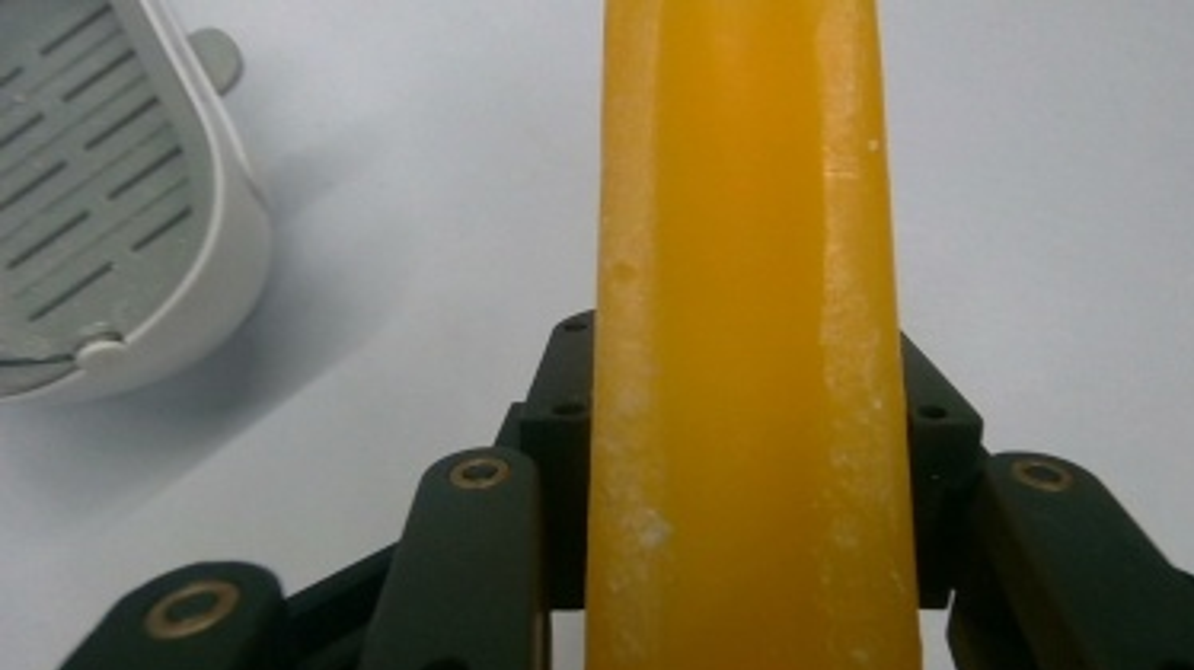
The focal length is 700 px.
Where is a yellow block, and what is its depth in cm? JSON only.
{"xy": [755, 646], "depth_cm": 6.8}
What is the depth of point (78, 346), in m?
0.147
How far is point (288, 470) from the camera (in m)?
0.191
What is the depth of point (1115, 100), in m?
0.250
